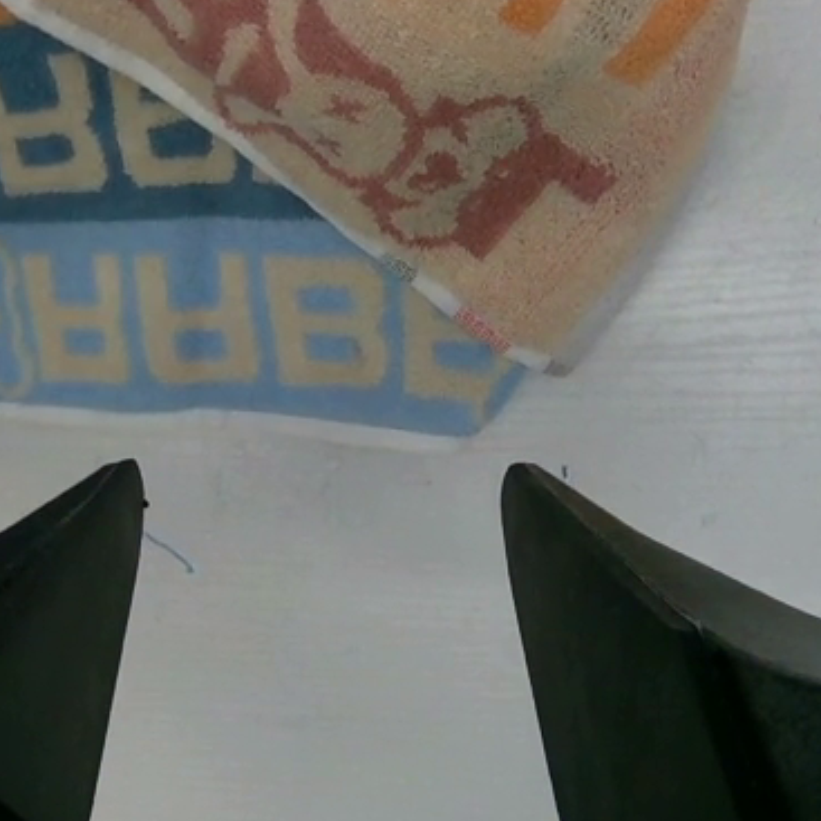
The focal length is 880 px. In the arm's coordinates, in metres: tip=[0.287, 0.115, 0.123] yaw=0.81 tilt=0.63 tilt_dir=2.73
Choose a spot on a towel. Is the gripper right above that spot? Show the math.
Towel: pixel (486, 97)
Going straight down, the gripper lands at: (418, 331)
Gap right in the image: about 0.019 m
Gap up in the image: about 0.063 m
Image right, in the arm's axes = (cos(yaw), sin(yaw)) = (cos(0.81), sin(0.81)) = (0.689, 0.724)
Image up, in the arm's axes = (-sin(yaw), cos(yaw)) = (-0.724, 0.689)
Move = gap right * image right + gap up * image up = 0.019 * (0.689, 0.724) + 0.063 * (-0.724, 0.689) = (-0.033, 0.057) m
New position = tip + move = (0.287, 0.115) + (-0.033, 0.057) = (0.254, 0.172) m
Length of the move = sqrt((-0.033)^2 + 0.057^2) = 0.066 m
Lined up (within 0.02 m)? 0.066 >= 0.02, so no
